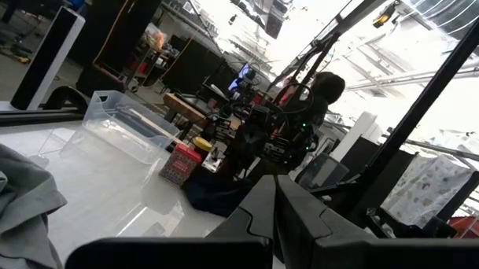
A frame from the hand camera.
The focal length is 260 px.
Where is the grey cloth at x=32, y=199 vertically relative to where my hand is pointing, in the wrist camera image? A rough figure will do.
Answer:
down by 7 cm
gripper to the grey cloth at x=32, y=199: go left or go right?
Answer:
left
Measured only along the gripper's pointing direction, how far away from the fingertips is the grey cloth at x=32, y=199? A rough figure will do.
Answer:
9 cm
